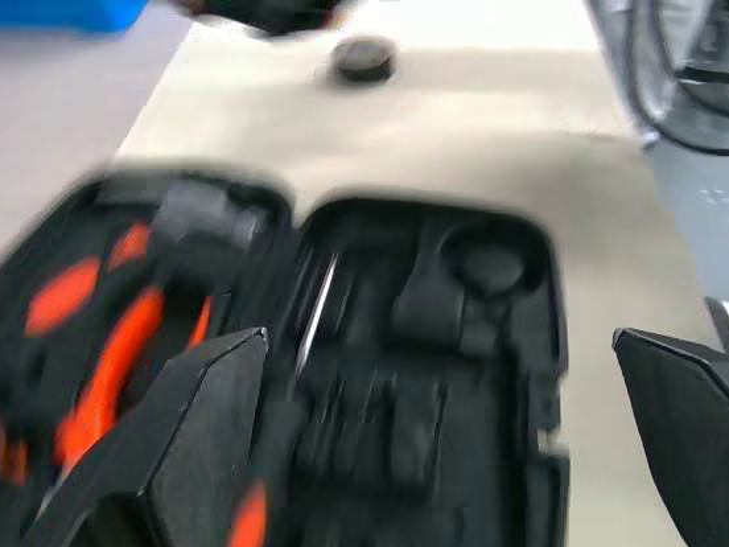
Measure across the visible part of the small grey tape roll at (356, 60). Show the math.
Actual size ≈ 5.2 cm
Edges: (332, 60), (394, 60)
Size in the image = 394 - 332 = 62 px
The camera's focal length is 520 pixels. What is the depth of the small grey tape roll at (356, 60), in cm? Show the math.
Depth = focal length · actual size / size in the image = 520 · 5.2 / 62 = 43.6 cm
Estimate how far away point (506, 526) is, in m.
0.20
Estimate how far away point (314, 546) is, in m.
0.19
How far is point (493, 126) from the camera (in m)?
0.39
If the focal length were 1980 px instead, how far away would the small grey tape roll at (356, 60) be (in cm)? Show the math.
Depth = focal length · actual size / size in the image = 1980 · 5.2 / 62 = 166.1 cm
